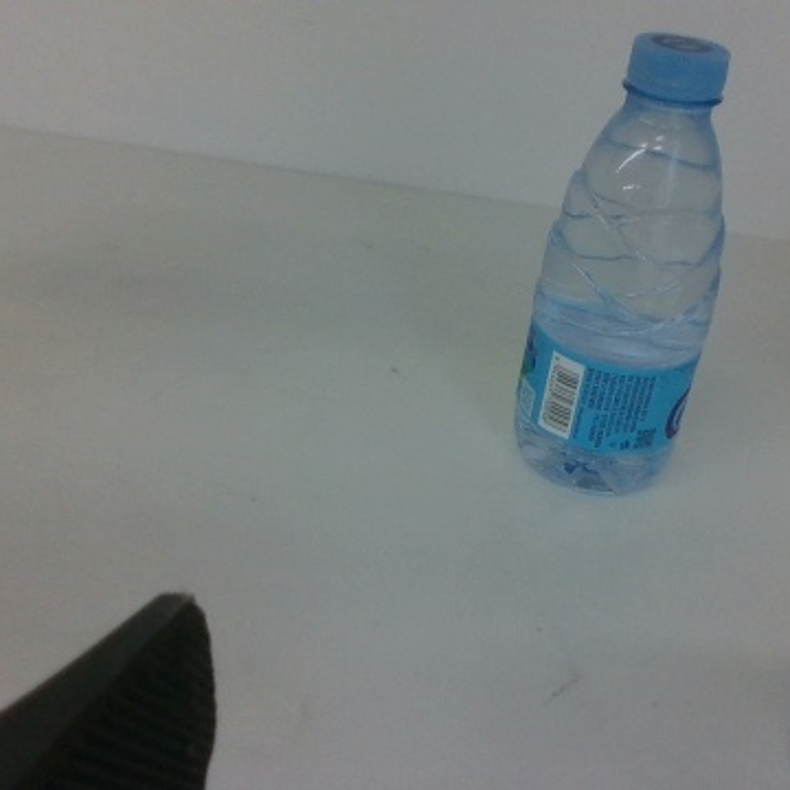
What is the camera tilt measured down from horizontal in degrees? 33
